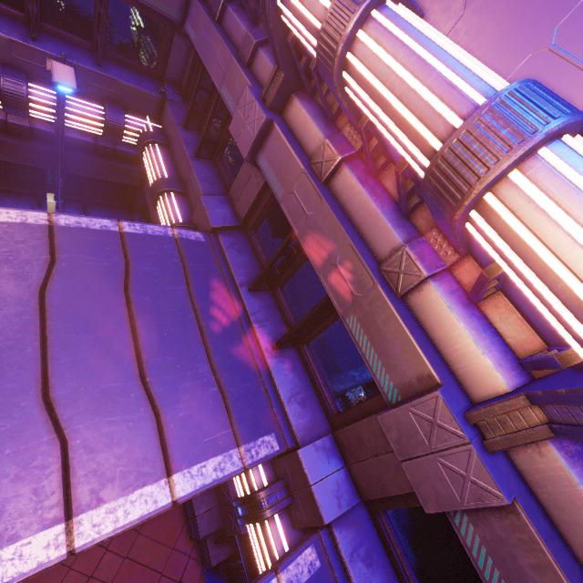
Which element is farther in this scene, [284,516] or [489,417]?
[284,516]

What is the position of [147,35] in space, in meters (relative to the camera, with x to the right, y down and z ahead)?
(-3.57, -6.34, 7.21)

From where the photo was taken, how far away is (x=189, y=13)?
6473 mm

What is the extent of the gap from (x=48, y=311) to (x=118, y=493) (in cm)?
216

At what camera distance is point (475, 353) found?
2.63 metres

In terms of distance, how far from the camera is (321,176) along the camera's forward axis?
387 centimetres

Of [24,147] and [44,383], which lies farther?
[24,147]

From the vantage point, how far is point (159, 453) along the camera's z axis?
10.4 feet

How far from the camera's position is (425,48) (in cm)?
211

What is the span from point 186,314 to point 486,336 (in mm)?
3754

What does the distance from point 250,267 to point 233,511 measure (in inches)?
176

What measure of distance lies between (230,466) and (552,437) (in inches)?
123

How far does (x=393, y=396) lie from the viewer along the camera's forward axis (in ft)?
9.70

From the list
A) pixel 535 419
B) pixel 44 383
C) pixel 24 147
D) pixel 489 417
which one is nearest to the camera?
pixel 535 419

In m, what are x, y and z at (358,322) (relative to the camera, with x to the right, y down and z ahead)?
(0.75, 0.34, 3.26)

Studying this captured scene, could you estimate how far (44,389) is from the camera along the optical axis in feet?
9.82

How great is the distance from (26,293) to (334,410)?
425cm

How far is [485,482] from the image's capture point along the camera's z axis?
7.32 ft

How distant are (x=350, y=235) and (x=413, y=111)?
140 centimetres

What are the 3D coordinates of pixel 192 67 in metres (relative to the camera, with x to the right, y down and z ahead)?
(-2.59, -5.85, 7.62)

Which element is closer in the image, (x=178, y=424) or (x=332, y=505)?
(x=178, y=424)

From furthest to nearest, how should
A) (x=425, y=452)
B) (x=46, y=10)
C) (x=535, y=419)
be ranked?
(x=46, y=10)
(x=425, y=452)
(x=535, y=419)

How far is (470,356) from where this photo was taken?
267 cm
